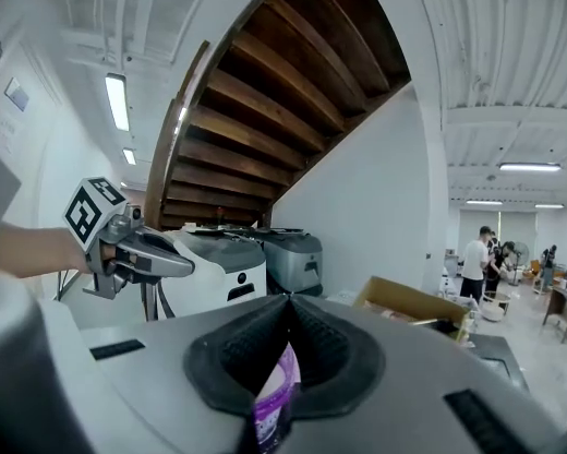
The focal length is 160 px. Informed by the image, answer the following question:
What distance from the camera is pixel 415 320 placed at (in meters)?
0.654

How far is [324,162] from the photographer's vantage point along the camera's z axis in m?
1.551

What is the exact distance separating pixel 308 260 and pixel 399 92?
1.701 meters

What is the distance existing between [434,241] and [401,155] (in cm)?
104.8

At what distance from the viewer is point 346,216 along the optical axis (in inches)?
55.12

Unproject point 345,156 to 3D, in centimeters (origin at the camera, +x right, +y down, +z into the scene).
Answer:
(57.7, -65.6, 139.8)

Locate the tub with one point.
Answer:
[274,398]

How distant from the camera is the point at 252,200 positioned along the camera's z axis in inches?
81.14

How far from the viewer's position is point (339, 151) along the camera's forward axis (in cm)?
143.3

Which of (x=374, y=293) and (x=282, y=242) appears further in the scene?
(x=282, y=242)

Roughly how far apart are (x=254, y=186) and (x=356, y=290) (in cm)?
147.9

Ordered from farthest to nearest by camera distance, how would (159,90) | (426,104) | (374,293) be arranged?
1. (159,90)
2. (426,104)
3. (374,293)

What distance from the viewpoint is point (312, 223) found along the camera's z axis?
164.9 centimetres

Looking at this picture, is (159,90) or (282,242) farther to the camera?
(159,90)

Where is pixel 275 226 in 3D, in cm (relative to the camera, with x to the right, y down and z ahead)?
(-10.2, -0.5, 205.2)

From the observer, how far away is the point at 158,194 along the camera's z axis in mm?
1363

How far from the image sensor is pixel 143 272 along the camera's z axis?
6.89 inches

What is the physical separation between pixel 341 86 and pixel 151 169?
1.812 meters
